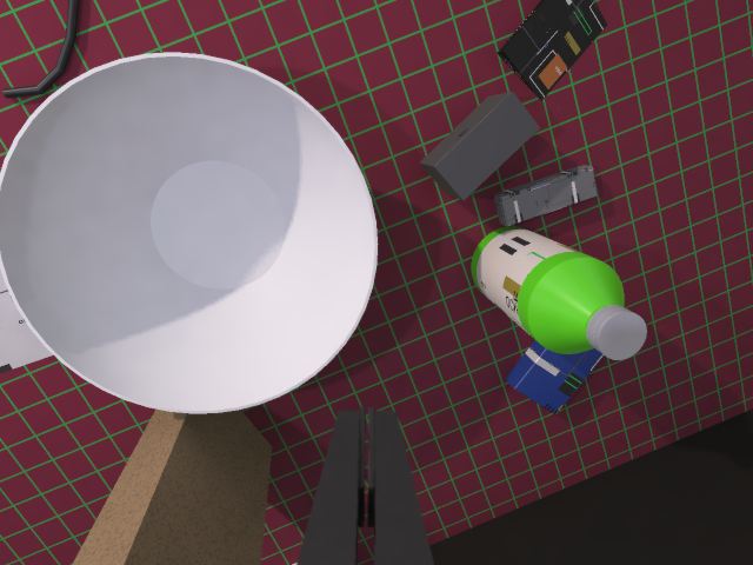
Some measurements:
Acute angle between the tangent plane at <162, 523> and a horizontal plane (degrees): 90
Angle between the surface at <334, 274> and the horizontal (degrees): 54
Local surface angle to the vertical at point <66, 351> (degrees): 15
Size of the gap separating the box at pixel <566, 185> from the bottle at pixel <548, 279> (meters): 0.005
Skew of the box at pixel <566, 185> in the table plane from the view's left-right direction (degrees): 17
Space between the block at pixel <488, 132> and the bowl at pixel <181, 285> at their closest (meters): 0.066
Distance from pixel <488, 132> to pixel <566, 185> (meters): 0.098
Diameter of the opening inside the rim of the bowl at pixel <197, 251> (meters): 0.229
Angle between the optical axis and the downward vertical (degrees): 18
